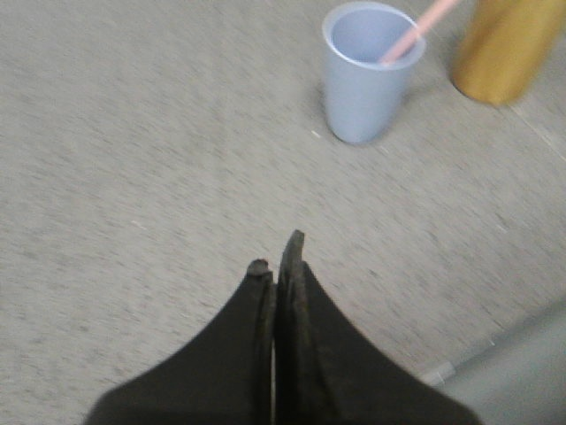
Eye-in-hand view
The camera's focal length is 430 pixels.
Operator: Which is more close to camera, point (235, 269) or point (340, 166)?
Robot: point (235, 269)
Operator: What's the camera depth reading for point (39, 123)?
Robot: 0.437 metres
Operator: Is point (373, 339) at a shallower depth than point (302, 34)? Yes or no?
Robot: yes
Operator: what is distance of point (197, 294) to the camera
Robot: 0.340 metres
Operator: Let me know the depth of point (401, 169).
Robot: 0.411 metres
